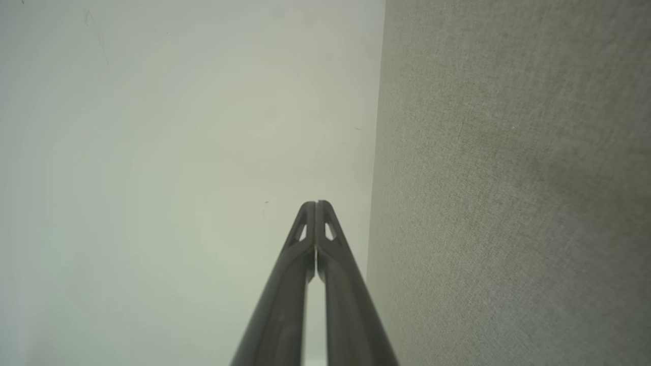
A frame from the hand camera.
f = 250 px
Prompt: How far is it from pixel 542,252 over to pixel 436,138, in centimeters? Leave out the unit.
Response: 13.1

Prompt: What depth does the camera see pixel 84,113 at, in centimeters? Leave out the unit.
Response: 41.2

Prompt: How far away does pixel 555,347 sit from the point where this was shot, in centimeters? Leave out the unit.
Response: 12.7

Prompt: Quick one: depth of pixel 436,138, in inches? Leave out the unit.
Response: 9.1

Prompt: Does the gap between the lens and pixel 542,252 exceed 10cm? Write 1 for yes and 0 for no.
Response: 1

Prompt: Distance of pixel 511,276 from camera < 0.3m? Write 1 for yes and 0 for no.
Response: 1

